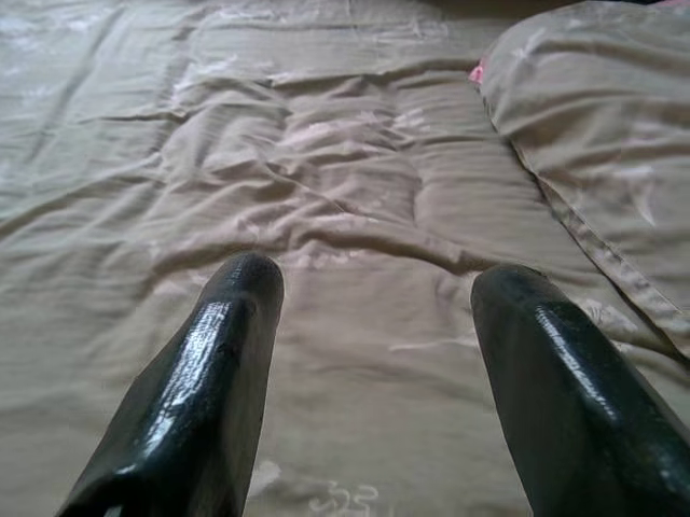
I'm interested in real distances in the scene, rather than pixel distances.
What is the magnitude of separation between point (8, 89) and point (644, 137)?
773mm

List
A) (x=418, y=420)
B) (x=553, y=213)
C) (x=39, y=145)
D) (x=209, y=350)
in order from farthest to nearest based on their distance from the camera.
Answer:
(x=39, y=145) > (x=553, y=213) > (x=418, y=420) > (x=209, y=350)

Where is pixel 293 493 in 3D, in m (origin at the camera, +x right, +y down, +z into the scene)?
(-0.033, 0.145, 0.268)

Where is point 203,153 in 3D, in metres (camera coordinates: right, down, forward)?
(-0.170, -0.125, 0.510)

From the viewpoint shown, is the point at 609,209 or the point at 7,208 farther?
the point at 7,208

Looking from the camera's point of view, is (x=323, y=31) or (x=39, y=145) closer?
(x=39, y=145)

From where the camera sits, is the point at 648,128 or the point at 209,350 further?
the point at 648,128

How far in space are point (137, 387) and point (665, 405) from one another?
0.251 ft

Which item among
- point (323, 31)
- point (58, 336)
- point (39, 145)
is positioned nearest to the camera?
point (58, 336)

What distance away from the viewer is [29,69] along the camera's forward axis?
2.124 ft

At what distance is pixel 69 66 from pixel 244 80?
27.7 centimetres

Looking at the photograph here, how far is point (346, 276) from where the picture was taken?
0.388 meters

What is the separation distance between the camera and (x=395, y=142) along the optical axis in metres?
0.538

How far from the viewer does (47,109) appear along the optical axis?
0.575m

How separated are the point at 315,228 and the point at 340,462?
0.220m

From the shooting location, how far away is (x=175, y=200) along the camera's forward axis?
45.4 centimetres

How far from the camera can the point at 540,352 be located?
72mm

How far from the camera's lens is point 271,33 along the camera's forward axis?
0.729m

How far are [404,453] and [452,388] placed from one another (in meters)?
0.059

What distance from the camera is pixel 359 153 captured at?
0.518 meters

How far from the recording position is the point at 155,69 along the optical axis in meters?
0.649

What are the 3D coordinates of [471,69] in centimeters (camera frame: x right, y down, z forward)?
(18.5, -28.4, 64.3)

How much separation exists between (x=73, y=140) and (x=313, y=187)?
310 millimetres
